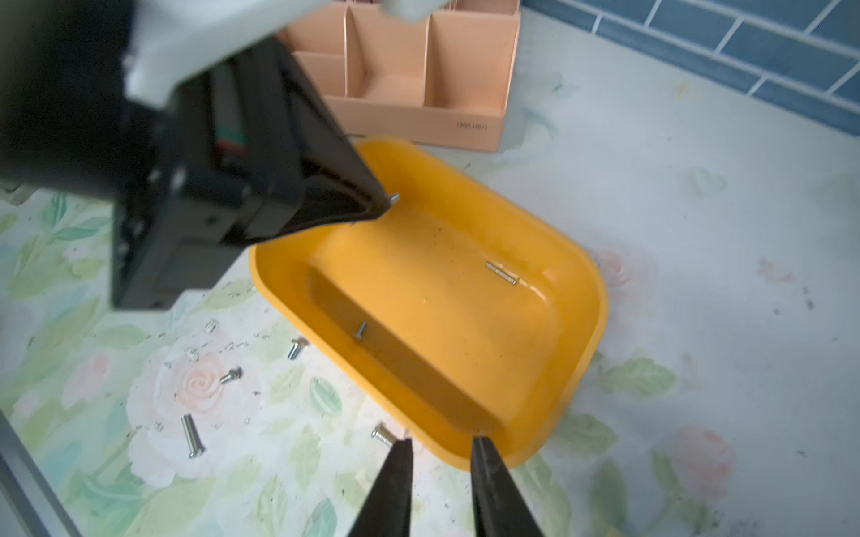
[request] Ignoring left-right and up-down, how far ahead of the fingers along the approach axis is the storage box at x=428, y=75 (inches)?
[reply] Around 12.3 inches to go.
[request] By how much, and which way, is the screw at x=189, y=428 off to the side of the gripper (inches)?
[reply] 7.7 inches to the left, roughly.
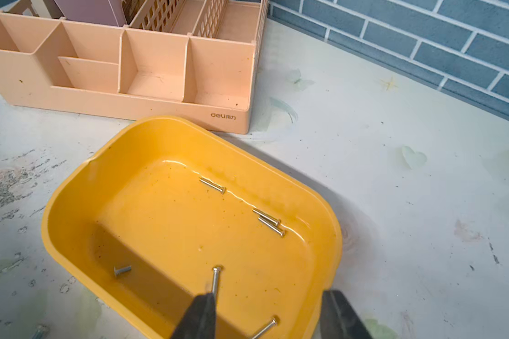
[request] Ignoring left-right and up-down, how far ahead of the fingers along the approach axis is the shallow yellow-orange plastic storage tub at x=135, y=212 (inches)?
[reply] Around 8.0 inches to go.
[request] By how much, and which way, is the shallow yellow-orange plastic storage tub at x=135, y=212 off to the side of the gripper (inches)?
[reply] 5.5 inches to the left, roughly.
